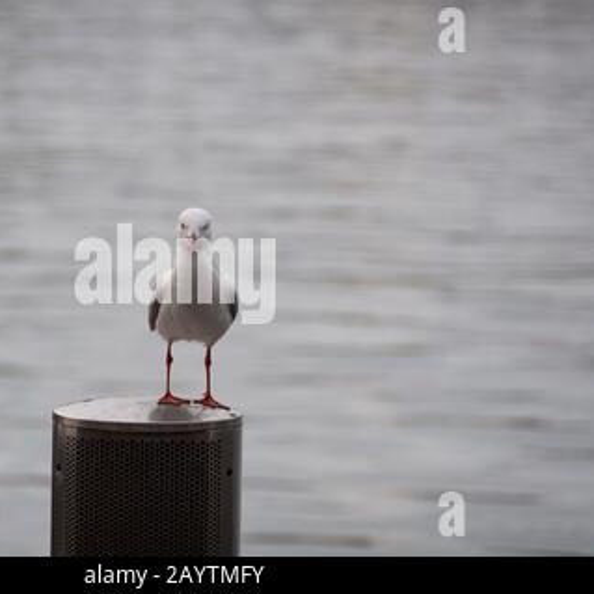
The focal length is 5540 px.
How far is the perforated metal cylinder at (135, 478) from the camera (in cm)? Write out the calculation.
Endpoints: (50, 478), (241, 477)
Physical span ≈ 27.1 cm
Span in pixels = √((241 - 50)² + (478 - 477)²) = 191 px
Depth = focal length · physical span / span in pixels = 5540 · 27.1 / 191 = 786.0 cm
